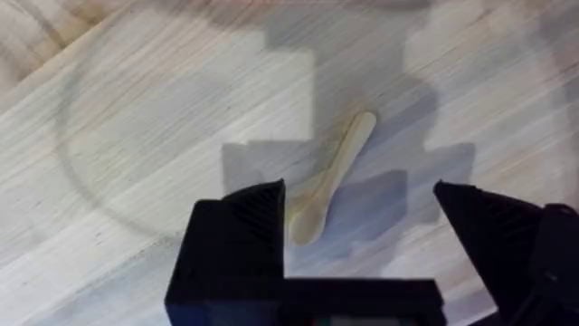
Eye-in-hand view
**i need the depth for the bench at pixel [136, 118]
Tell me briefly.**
I'd say 21.7 centimetres.

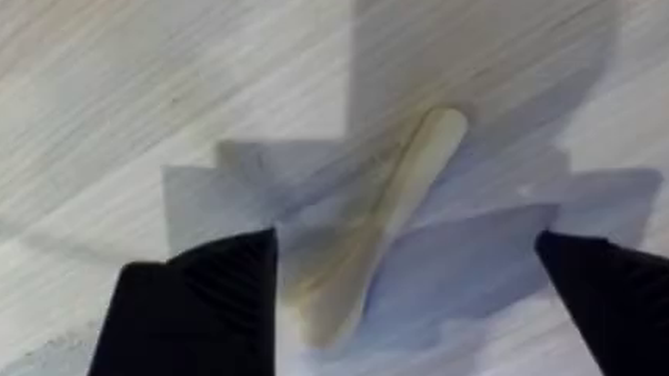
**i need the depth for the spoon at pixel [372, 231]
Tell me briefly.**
I'd say 21.4 centimetres.

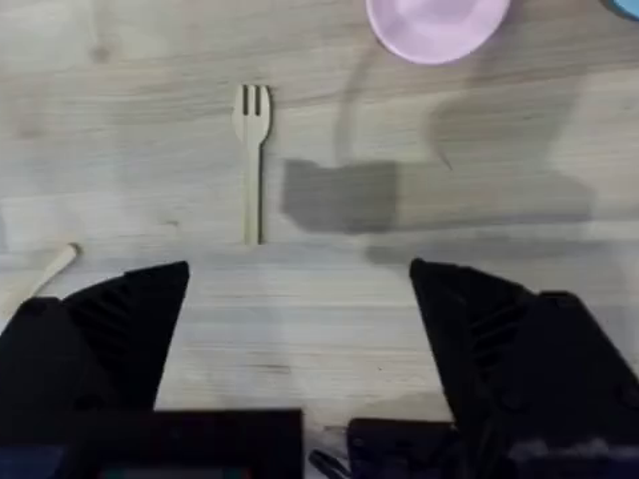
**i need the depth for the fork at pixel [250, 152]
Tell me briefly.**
I'd say 33.3 centimetres.

